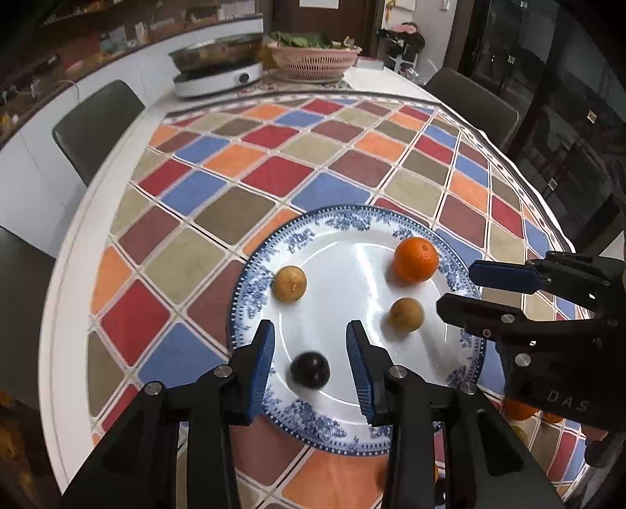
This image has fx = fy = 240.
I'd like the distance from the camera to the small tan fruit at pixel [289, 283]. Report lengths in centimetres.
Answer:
17.9 cm
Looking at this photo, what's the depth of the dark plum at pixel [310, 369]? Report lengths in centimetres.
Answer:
14.7 cm
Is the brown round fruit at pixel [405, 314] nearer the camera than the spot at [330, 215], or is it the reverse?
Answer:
the brown round fruit at pixel [405, 314]
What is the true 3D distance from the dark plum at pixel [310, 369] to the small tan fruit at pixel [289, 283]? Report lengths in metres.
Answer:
0.065 m
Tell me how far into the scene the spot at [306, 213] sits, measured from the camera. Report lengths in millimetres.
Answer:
227 mm
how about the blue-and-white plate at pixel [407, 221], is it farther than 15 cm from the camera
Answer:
yes
